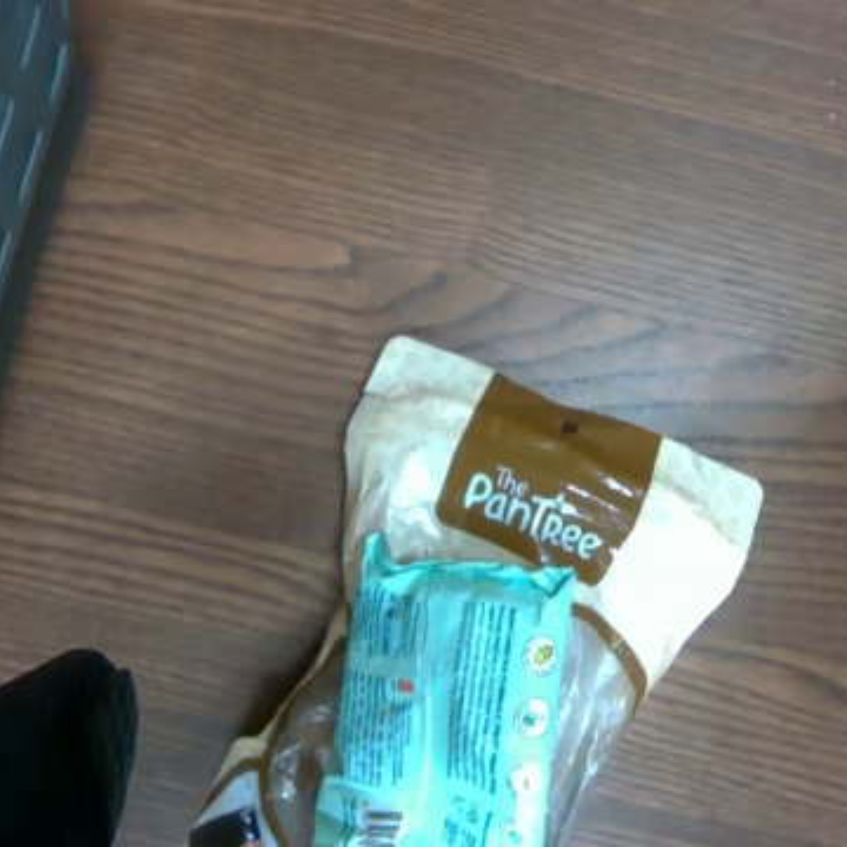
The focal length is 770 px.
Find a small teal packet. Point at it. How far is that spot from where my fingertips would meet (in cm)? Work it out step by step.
Where the fingertips would meet: pixel (479, 695), depth ~ 9.5 cm
Small teal packet: pixel (441, 772), depth ~ 24.9 cm
Ahead = object depth - fingertip depth = 24.9 - 9.5 = 15.4 cm
Right of the fingertips ~ -1.4 cm
Down from the fingertips ~ 8.0 cm
Distance = sqrt(ahead**2 + right**2 + down**2) = sqrt(15.4**2 + (-1.4)**2 + 8.0**2) = 17.4 cm
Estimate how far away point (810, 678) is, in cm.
31.1
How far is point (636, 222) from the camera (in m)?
0.32
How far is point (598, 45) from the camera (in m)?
0.32
